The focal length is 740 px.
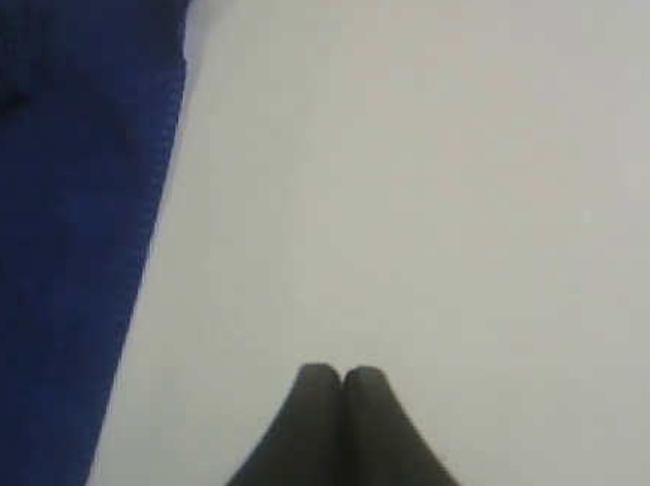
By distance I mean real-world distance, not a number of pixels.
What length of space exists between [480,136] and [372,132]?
4.0 centimetres

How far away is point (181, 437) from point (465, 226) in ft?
0.407

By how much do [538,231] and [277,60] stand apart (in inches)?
4.78

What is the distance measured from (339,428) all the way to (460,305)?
0.164m

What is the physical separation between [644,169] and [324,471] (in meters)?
0.206

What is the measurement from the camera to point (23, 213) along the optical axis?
293 mm

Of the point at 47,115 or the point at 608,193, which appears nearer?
the point at 608,193

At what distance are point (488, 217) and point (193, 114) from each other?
0.403 ft

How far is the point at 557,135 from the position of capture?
26.1 centimetres

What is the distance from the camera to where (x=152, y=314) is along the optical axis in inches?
10.86

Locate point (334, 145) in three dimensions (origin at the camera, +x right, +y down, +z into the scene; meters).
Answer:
(0.004, -0.037, 0.278)

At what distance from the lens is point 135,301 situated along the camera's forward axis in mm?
278

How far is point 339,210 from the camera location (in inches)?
10.68

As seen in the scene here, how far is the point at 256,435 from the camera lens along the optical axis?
257 mm

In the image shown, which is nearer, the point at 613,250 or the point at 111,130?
the point at 613,250

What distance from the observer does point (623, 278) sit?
244 mm

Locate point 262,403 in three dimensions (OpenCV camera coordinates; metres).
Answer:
(-0.022, 0.056, 0.259)

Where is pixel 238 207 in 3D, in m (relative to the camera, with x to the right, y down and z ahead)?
(-0.033, -0.014, 0.280)

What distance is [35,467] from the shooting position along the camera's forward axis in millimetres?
266

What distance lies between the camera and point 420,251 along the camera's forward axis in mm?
261
